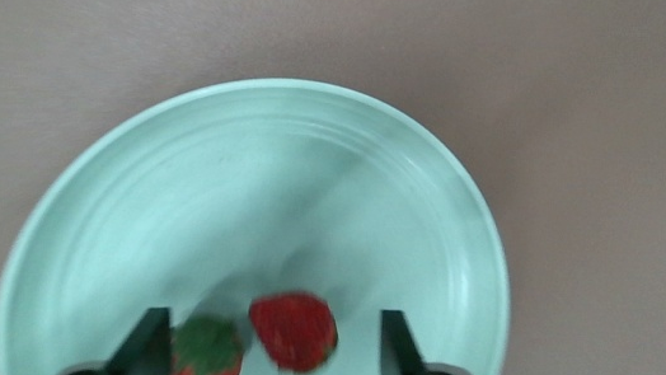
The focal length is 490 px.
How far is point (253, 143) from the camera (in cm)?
20.2
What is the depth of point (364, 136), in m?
0.20
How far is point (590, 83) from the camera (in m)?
0.24
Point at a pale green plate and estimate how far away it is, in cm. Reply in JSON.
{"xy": [242, 190], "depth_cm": 20.5}
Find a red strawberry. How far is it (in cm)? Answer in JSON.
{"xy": [295, 326], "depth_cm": 18.3}
